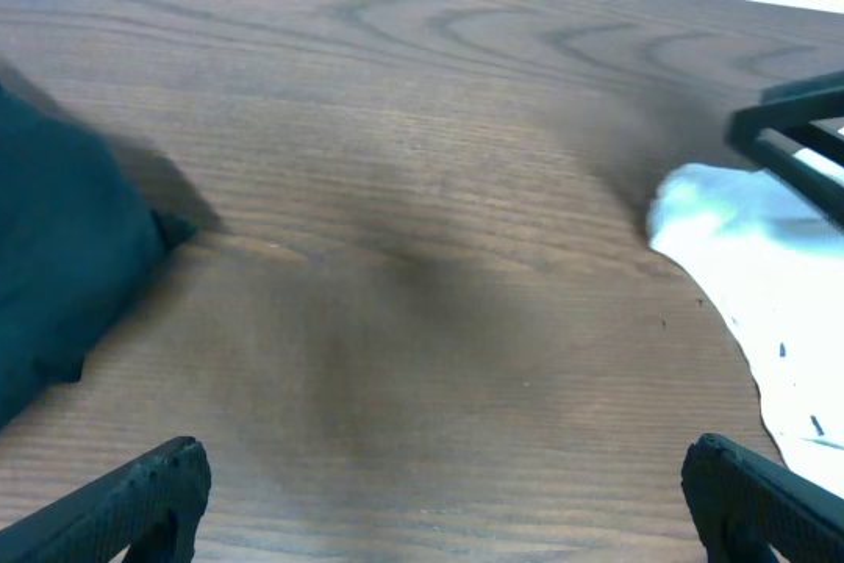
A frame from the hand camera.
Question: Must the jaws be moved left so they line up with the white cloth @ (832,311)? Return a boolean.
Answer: False

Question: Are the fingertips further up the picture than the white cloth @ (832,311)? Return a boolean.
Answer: False.

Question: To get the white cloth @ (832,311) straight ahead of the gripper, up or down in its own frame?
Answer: Down.

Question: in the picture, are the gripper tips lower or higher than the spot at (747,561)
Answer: Higher.

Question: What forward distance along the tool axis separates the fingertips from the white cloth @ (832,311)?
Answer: 0.273 meters.

